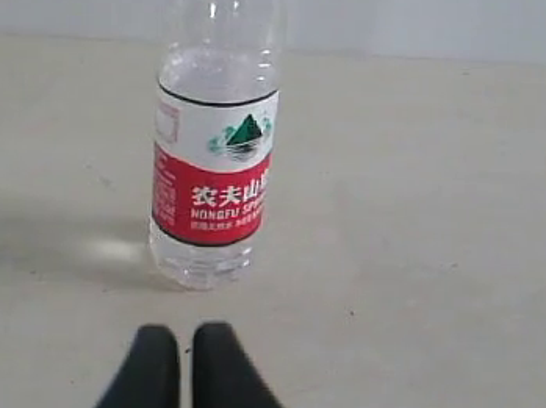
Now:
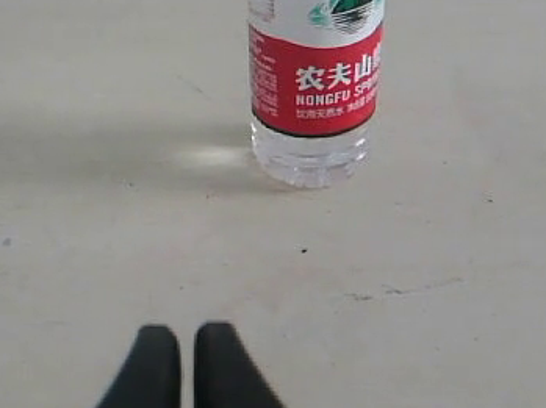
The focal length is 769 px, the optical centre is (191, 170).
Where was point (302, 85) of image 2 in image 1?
[197, 201]
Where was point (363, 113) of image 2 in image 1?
[249, 227]
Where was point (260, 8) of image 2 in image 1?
[165, 132]
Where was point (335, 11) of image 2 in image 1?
[230, 143]
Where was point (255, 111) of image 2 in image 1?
[155, 216]
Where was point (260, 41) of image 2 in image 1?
[163, 159]
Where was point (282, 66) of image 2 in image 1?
[181, 183]
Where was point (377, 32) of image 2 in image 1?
[265, 160]
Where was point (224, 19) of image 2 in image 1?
[134, 112]
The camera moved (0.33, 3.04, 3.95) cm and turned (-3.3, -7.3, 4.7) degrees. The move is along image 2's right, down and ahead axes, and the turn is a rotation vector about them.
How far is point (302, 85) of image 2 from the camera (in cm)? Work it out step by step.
Match in image 1: (197, 201)
Lens distortion: small
With the camera's turn undone = (197, 201) rotated by (3.3, 7.3, -4.7) degrees = (296, 152)
Parallax in y = 152 − 85 = 67 px
Pixels from centre = 152 − 170 = -18 px
Depth = (focal length × move down − pixels from centre × move ahead) ÷ parallax = (769 × 3.04 − (-18) × 3.95) ÷ 67 = (2337.76 − (-71.1)) ÷ 67 = 2408.86 ÷ 67 = 36.0 cm
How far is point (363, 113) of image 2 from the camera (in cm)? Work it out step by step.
Match in image 1: (249, 227)
Lens distortion: small
With the camera's turn undone = (249, 227) rotated by (3.3, 7.3, -4.7) degrees = (351, 174)
Parallax in y = 174 − 113 = 61 px
Pixels from centre = 174 − 170 = 4 px
Depth = (focal length × move down − pixels from centre × move ahead) ÷ parallax = (769 × 3.04 − 4 × 3.95) ÷ 61 = (2337.76 − 15.8) ÷ 61 = 2321.96 ÷ 61 = 38.1 cm
